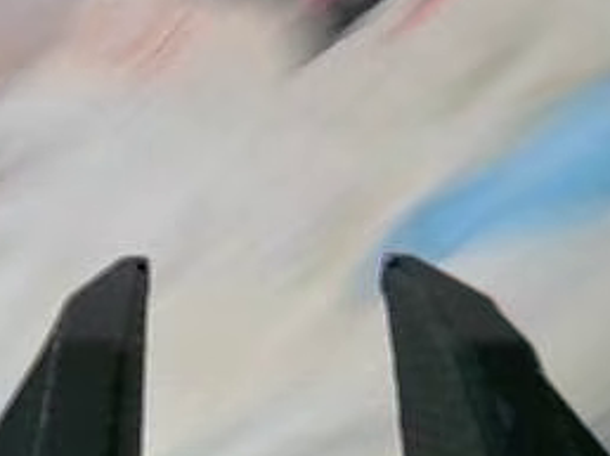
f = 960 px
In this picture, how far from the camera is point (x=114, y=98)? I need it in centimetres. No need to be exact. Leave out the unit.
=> 68
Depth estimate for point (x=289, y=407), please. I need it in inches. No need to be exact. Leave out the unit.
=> 14
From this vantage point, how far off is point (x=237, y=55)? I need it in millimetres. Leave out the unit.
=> 703
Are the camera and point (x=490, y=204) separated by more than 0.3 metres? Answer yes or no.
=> yes
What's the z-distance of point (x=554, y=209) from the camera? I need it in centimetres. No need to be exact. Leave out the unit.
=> 44
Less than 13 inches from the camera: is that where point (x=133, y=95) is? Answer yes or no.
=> no
